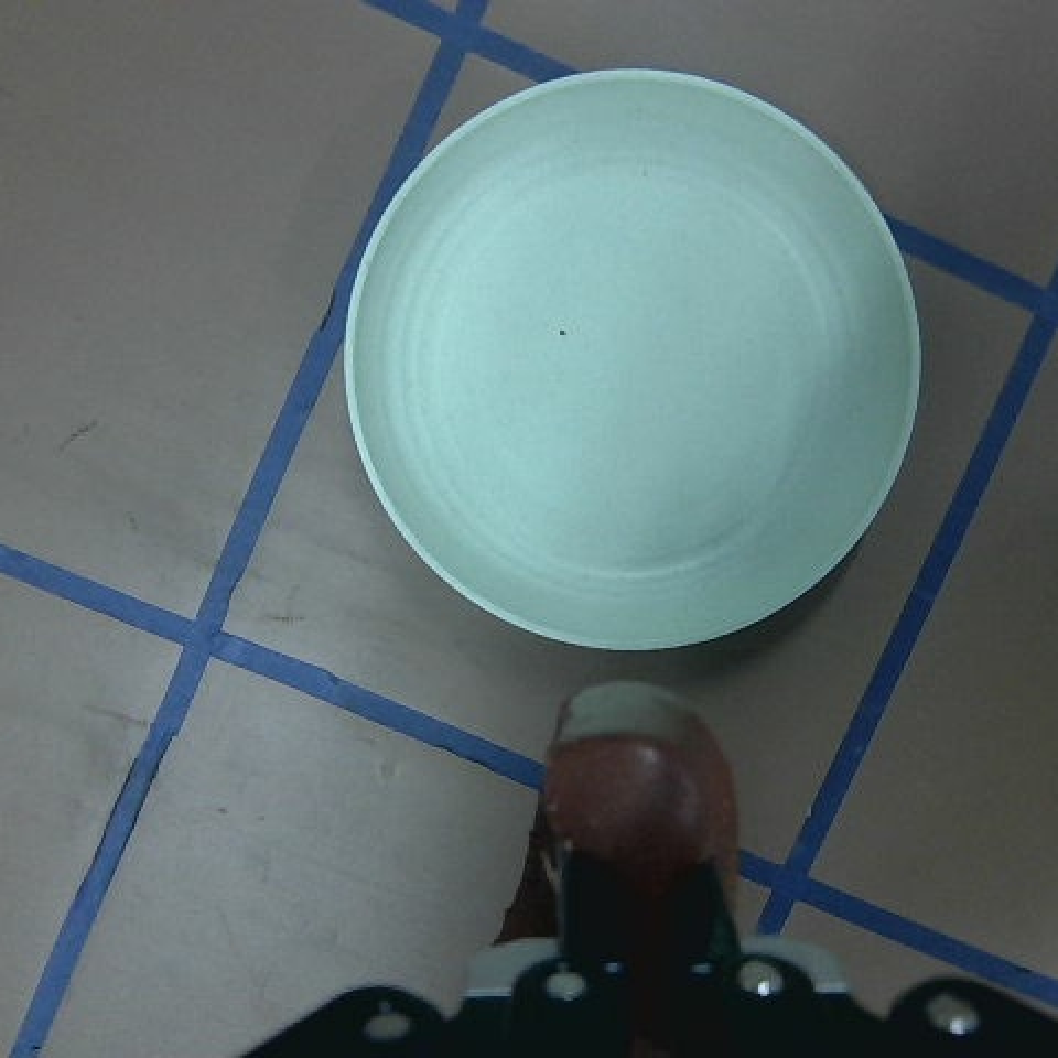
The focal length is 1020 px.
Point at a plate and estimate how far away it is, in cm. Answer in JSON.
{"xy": [631, 331], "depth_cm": 37.2}
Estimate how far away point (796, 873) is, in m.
0.39
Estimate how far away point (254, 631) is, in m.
0.38
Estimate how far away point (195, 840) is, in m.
0.38
